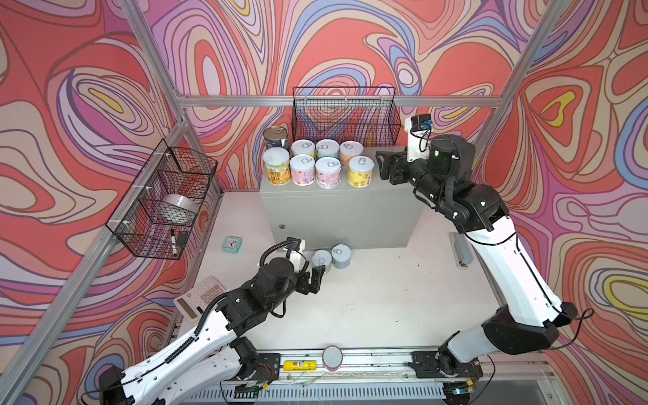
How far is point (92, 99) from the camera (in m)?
0.59
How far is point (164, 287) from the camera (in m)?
0.86
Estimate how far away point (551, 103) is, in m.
0.74
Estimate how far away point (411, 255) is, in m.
1.00
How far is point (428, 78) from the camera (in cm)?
89.6
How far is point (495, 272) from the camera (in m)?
0.43
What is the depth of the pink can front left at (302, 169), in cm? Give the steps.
Endpoints: (302, 153), (302, 185)
True size ≈ 9.7 cm
Size in the image = 185 - 153 = 32 px
Focal length ≈ 250 px
Depth = focal length × true size / size in the image = 250 × 9.7 / 32 = 75.8 cm
